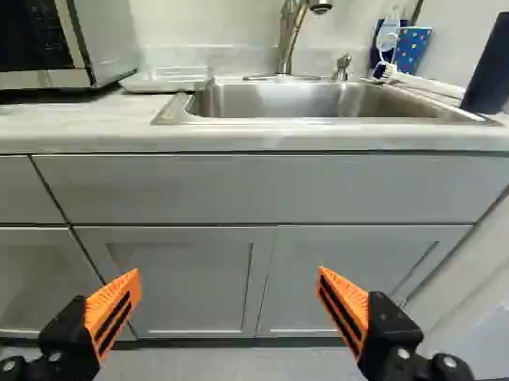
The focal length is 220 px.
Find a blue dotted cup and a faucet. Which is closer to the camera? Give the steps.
Blue dotted cup: at (412, 41), depth ≈ 61.8 cm
Faucet: at (316, 1), depth ≈ 47.8 cm
Comparison: 47.8 < 61.8
Answer: faucet
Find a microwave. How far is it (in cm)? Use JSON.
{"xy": [60, 38], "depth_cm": 43.3}
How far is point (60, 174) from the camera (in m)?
0.397
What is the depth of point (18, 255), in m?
0.527
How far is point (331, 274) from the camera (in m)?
0.161
